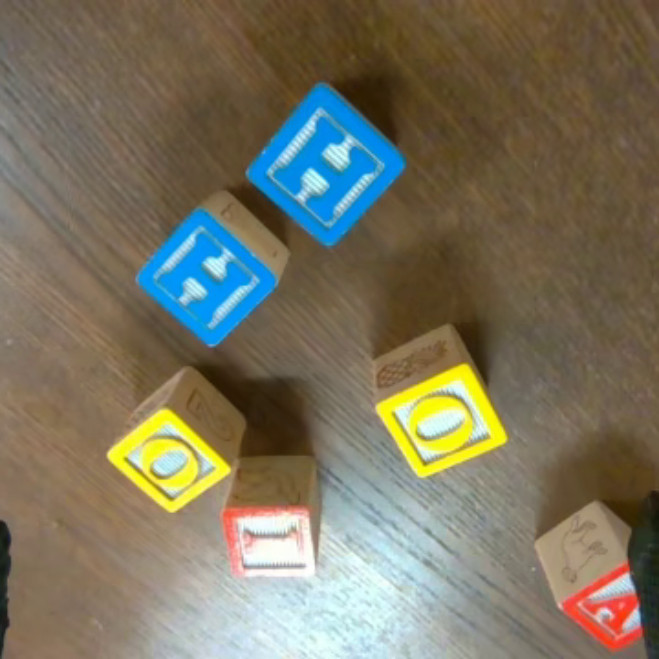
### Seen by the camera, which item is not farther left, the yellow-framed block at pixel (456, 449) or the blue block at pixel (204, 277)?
the yellow-framed block

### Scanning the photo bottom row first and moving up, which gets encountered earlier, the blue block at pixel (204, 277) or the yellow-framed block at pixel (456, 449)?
the yellow-framed block

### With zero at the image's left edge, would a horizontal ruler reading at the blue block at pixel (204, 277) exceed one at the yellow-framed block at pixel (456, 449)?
no

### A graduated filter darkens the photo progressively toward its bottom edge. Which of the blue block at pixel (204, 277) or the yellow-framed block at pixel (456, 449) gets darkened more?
the yellow-framed block

